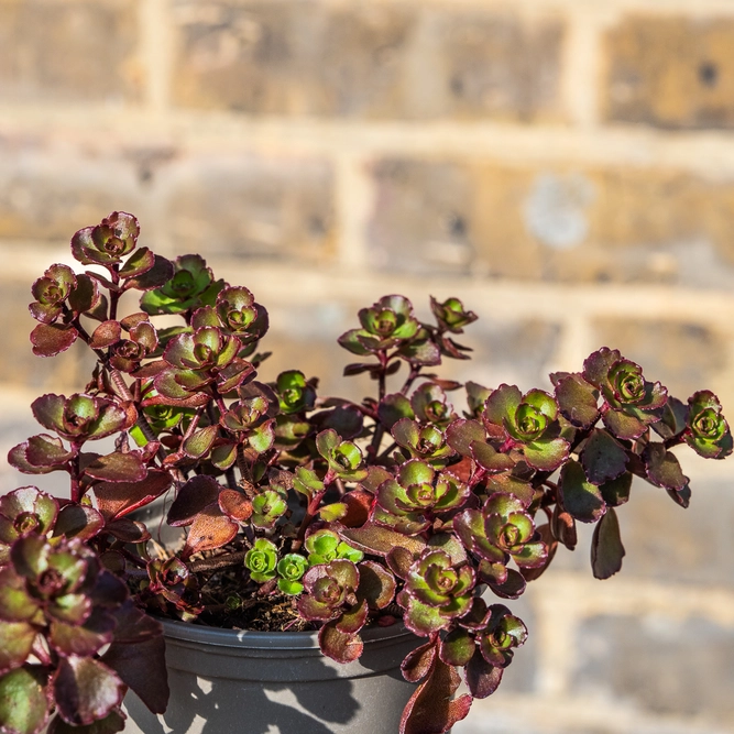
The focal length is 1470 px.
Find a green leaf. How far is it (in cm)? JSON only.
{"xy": [606, 547], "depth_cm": 54.5}
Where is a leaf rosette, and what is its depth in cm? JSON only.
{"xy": [624, 393], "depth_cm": 50.8}
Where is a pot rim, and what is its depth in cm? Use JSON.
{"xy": [267, 637], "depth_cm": 50.9}
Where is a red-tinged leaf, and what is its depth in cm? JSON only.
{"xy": [140, 657], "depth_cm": 47.6}
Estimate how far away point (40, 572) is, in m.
0.439
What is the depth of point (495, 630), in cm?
49.6
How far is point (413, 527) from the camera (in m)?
0.500
